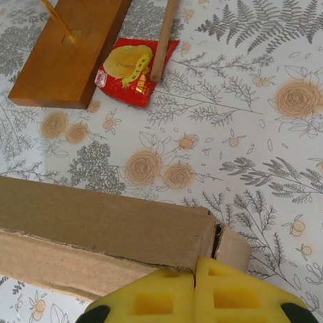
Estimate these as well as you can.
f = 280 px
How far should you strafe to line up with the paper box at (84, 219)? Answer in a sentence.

Relative to the jaws, the side-to-side position of the paper box at (84, 219) is 4.3 cm left.

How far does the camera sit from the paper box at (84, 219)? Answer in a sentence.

The paper box at (84, 219) appears at a camera distance of 10.8 cm.

